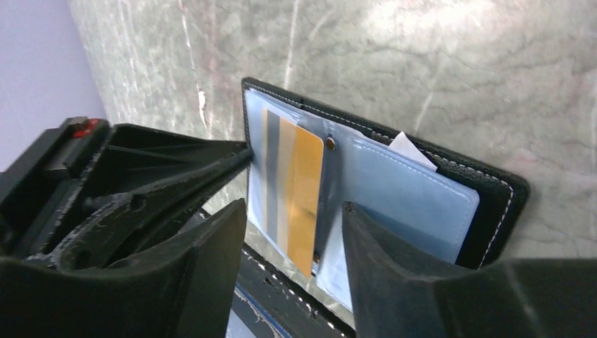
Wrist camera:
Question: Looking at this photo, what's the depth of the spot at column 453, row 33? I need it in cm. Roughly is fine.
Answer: ~9 cm.

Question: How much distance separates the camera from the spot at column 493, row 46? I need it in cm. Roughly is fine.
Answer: ~9 cm.

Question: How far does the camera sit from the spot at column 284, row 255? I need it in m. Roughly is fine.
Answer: ~0.23 m.

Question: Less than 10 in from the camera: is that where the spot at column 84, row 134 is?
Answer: Yes.

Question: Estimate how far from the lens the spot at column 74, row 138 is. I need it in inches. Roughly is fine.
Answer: ~6 in.

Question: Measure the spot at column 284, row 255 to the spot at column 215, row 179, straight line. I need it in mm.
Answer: ~86 mm.

